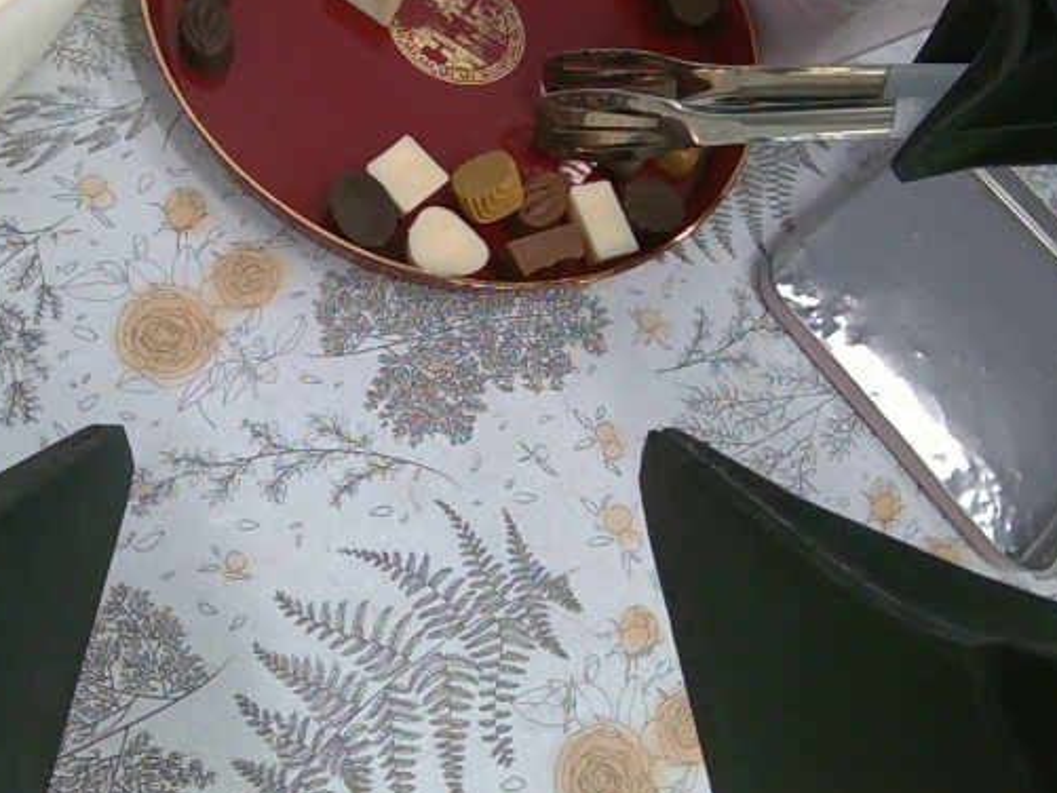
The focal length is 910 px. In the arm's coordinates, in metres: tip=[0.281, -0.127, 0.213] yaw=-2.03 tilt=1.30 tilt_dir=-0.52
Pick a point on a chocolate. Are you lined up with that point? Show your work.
Chocolate: at (205, 26)
Going straight down, the gripper lands at: (270, 598)
Offset right in the picture ~ -0.045 m
Offset up in the picture ~ 0.235 m
Picture right, in the arm's axes = (cos(yaw), sin(yaw)) = (cos(-2.03), sin(-2.03)) = (-0.443, -0.896)
Picture up, in the arm's axes = (-sin(yaw), cos(yaw)) = (0.896, -0.443)
Move = offset right * picture right + offset up * picture up = -0.045 * (-0.443, -0.896) + 0.235 * (0.896, -0.443) = (0.230, -0.064) m
Goal = tip + move = (0.281, -0.127) + (0.230, -0.064) = (0.511, -0.191) m
Distance to move = sqrt(0.230**2 + (-0.064)**2) = 0.239 m
Lined up (within 0.02 m)? 0.239 >= 0.02, so no
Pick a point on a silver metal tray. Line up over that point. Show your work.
Silver metal tray: at (994, 353)
Going straight down, the gripper lands at: (270, 598)
Offset right in the picture ~ 0.352 m
Offset up in the picture ~ 0.127 m
Picture right, in the arm's axes = (cos(yaw), sin(yaw)) = (cos(-2.03), sin(-2.03)) = (-0.443, -0.896)
Picture up, in the arm's axes = (-sin(yaw), cos(yaw)) = (0.896, -0.443)
Move = offset right * picture right + offset up * picture up = 0.352 * (-0.443, -0.896) + 0.127 * (0.896, -0.443) = (-0.042, -0.372) m
Goal = tip + move = (0.281, -0.127) + (-0.042, -0.372) = (0.239, -0.499) m
Distance to move = sqrt((-0.042)**2 + (-0.372)**2) = 0.374 m
Lined up already (within 0.02 m)? 0.374 >= 0.02, so no
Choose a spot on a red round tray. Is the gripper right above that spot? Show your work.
Red round tray: at (323, 93)
Going straight down, the gripper lands at: (270, 598)
Offset right in the picture ~ 0.009 m
Offset up in the picture ~ 0.220 m
Picture right, in the arm's axes = (cos(yaw), sin(yaw)) = (cos(-2.03), sin(-2.03)) = (-0.443, -0.896)
Picture up, in the arm's axes = (-sin(yaw), cos(yaw)) = (0.896, -0.443)
Move = offset right * picture right + offset up * picture up = 0.009 * (-0.443, -0.896) + 0.220 * (0.896, -0.443) = (0.193, -0.106) m
Goal = tip + move = (0.281, -0.127) + (0.193, -0.106) = (0.474, -0.233) m
Distance to move = sqrt(0.193**2 + (-0.106)**2) = 0.220 m
Lined up (within 0.02 m)? 0.220 >= 0.02, so no
